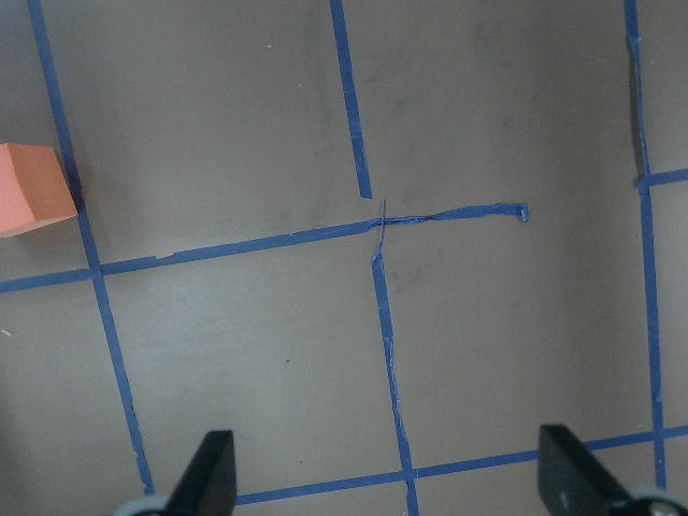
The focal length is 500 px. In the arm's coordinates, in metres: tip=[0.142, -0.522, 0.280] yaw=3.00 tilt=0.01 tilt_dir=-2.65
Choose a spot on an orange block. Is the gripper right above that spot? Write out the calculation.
Orange block: at (34, 192)
Where the gripper would land: (358, 294)
Offset right in the picture: about -0.249 m
Offset up in the picture: about 0.093 m
Picture right, in the arm's axes = (cos(yaw), sin(yaw)) = (cos(3.00), sin(3.00)) = (-0.990, 0.141)
Picture up, in the arm's axes = (-sin(yaw), cos(yaw)) = (-0.141, -0.990)
Move = offset right * picture right + offset up * picture up = -0.249 * (-0.990, 0.141) + 0.093 * (-0.141, -0.990) = (0.233, -0.127) m
New position = tip + move = (0.142, -0.522) + (0.233, -0.127) = (0.375, -0.649) m
Distance to move = sqrt(0.233^2 + (-0.127)^2) = 0.265 m
Lined up (within 0.02 m)? 0.265 >= 0.02, so no
